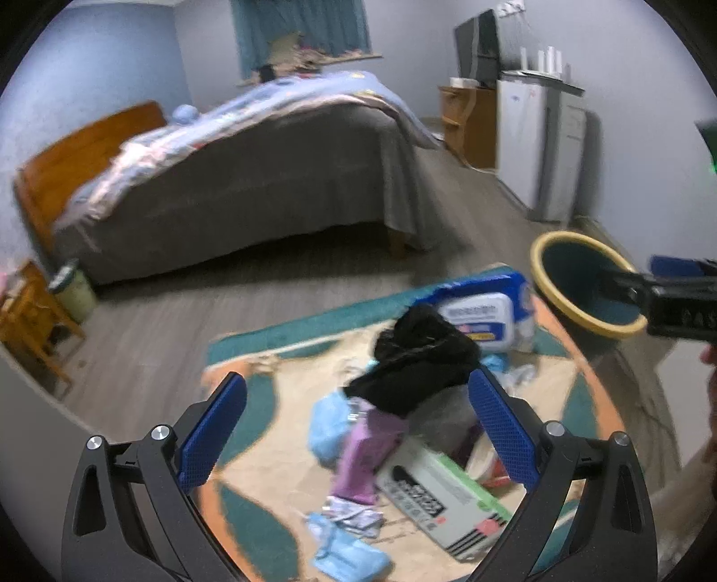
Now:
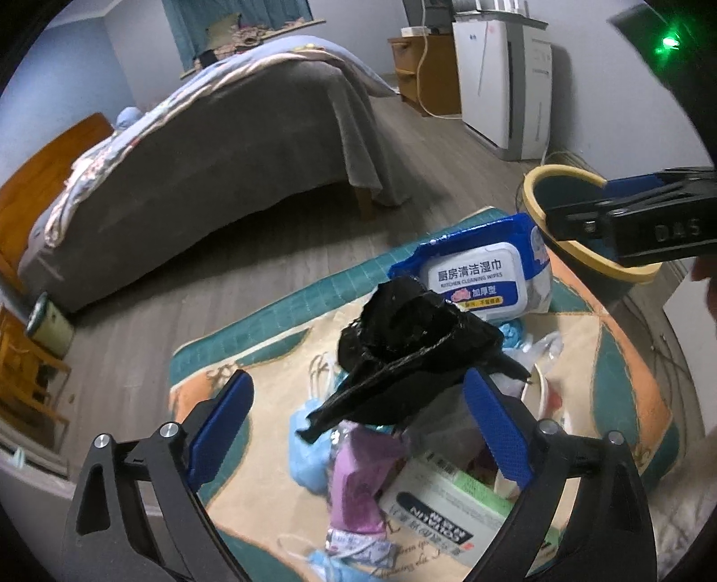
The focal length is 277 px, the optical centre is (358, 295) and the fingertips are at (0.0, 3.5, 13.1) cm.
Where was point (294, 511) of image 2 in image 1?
[301, 480]
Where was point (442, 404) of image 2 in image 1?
[436, 401]
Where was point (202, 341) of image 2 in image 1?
[244, 334]
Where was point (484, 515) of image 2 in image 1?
[456, 488]
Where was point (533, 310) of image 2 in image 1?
[516, 347]
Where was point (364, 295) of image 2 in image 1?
[388, 320]
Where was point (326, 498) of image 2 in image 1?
[332, 469]
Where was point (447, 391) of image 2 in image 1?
[442, 391]
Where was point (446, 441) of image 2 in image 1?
[435, 430]
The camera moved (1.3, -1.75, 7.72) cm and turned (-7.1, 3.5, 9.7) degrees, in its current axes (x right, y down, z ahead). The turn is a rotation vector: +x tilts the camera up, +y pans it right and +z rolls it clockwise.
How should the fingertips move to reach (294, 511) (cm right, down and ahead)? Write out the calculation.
Same point in image 1: (301, 480)
Lens distortion: too large to triangulate
Estimated depth ≈ 18.3 cm
Right of the camera ≈ -5.7 cm
Down from the camera ≈ 19.0 cm
Offset = (right, down, depth) - fingertips = (-5.7, 19.0, 18.3) - (0.0, 3.5, 13.1) = (-5.7, 15.5, 5.2) cm
Is that point where the fingertips would close? no
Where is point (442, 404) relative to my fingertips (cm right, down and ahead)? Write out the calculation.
Same point in image 1: (436, 401)
Lens distortion: small
With the camera's turn undone = (436, 401) rotated by (7.1, -3.5, -9.7) degrees = (429, 350)
Disparity in y = 350 - 404 = -54 px
Pixels from centre = 350 - 295 = 55 px
Depth = (focal length × move down - pixels from centre × move ahead) / disparity = (277 × (-1.75) - 55 × 7.72) / (-54) = (-484.75 - 424.6) / (-54) = -909.35 / (-54) = 16.8 cm
Right of the camera ≈ 5.6 cm
Down from the camera ≈ 7.3 cm
Offset = (right, down, depth) - fingertips = (5.6, 7.3, 16.8) - (0.0, 3.5, 13.1) = (5.6, 3.8, 3.7) cm
Is that point where the fingertips would close? no
